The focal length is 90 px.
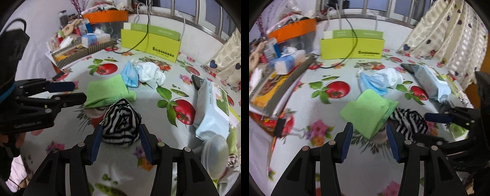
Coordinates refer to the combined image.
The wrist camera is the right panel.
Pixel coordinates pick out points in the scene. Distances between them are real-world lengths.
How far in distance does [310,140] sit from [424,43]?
2.347 feet

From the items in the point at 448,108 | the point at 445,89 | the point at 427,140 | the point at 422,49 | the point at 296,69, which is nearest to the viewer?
the point at 427,140

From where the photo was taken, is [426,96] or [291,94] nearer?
[291,94]

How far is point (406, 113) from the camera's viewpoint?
162 mm

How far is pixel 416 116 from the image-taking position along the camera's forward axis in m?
0.16

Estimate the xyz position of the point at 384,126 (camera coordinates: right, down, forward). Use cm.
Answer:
(3.1, 5.0, 17.4)

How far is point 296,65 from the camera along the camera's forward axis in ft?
0.89

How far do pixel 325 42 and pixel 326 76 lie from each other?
6.50 inches

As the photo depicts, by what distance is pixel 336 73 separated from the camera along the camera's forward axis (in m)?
0.28

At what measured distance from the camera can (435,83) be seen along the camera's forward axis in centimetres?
21.5

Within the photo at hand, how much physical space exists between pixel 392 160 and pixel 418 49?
0.65 metres

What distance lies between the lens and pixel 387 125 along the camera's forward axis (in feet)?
0.38

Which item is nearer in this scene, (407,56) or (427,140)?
(427,140)

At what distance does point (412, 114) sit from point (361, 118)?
3.74 inches

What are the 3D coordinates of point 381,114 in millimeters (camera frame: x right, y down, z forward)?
(25, 25, 175)

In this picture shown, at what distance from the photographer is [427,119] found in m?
0.16

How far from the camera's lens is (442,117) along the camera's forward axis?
0.426 ft
